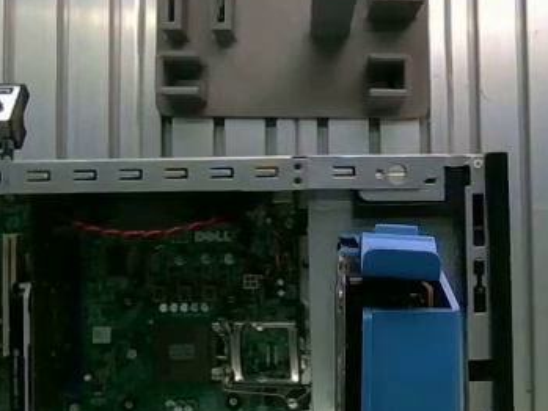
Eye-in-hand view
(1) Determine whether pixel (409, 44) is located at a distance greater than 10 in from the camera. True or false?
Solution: True.
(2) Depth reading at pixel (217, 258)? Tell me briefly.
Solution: 18.2 in, roughly.
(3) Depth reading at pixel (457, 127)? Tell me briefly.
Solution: About 18.5 in from the camera.
